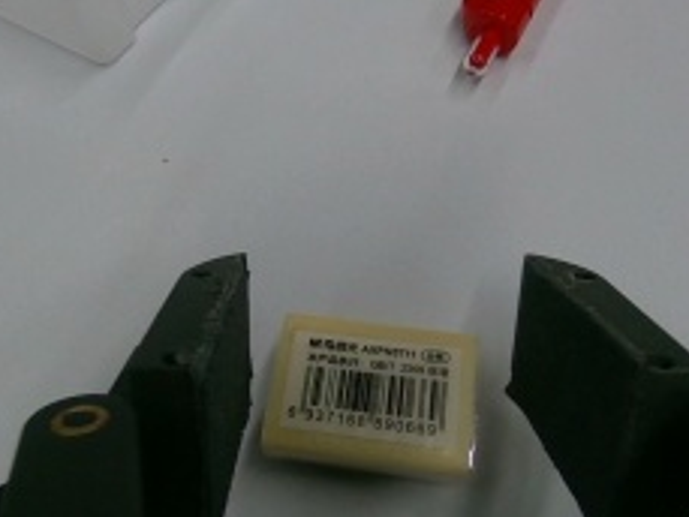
> Please compute the straight-line distance between the spot at pixel [266, 154] and the cream eraser seen at [374, 395]. No need to be exact.
It's about 6cm.
> Please compute the straight-line distance between the spot at pixel [359, 281] and the spot at pixel [687, 31]. No need to be exact.
It's about 10cm.
> Please compute the straight-line distance between the spot at pixel [332, 380] and the spot at pixel [296, 272]. No need to be exact.
It's about 3cm.
> Please compute the straight-line distance between the spot at pixel [449, 485] and the spot at pixel [642, 470]. No need to be exact.
It's about 4cm.
